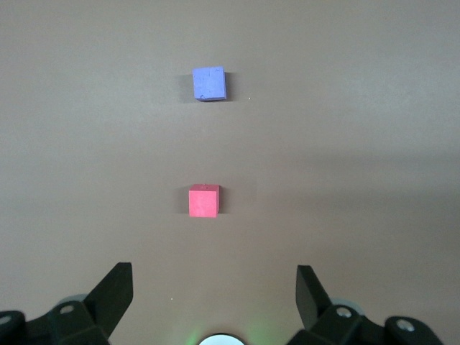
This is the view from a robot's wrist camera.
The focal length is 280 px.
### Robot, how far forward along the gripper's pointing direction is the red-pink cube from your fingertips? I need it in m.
0.433 m

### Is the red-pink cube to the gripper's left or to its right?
left

